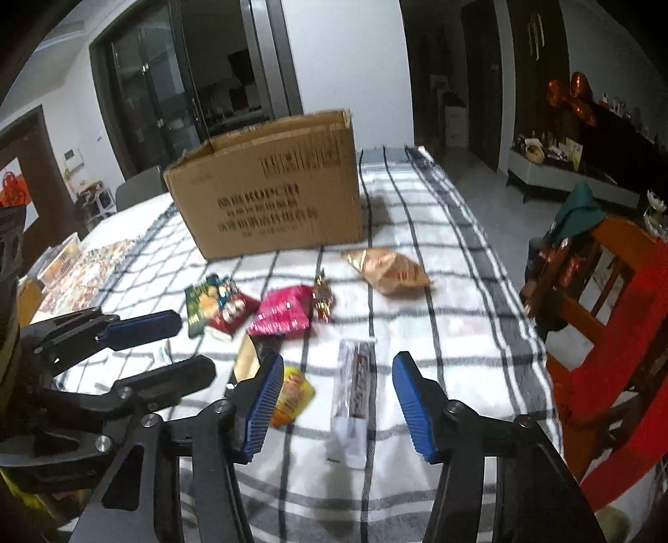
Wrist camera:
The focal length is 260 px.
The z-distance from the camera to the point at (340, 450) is 150mm.
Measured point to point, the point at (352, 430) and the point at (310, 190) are 235mm apart.
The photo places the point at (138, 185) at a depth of 769mm.
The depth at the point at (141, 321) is 123mm.
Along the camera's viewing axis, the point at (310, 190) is 266mm out.
